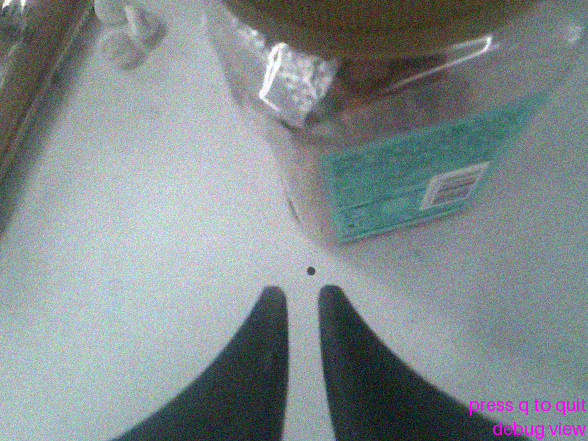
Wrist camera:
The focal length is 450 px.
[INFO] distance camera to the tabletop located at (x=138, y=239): 24.1cm
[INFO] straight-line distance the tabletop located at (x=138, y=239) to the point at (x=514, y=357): 19.0cm
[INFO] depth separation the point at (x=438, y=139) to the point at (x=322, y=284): 9.2cm
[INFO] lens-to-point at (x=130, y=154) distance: 26.1cm
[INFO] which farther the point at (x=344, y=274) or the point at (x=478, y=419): the point at (x=344, y=274)
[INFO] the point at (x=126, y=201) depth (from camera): 25.0cm
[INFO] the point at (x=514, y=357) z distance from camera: 20.0cm
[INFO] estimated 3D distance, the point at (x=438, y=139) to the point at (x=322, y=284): 11.2cm
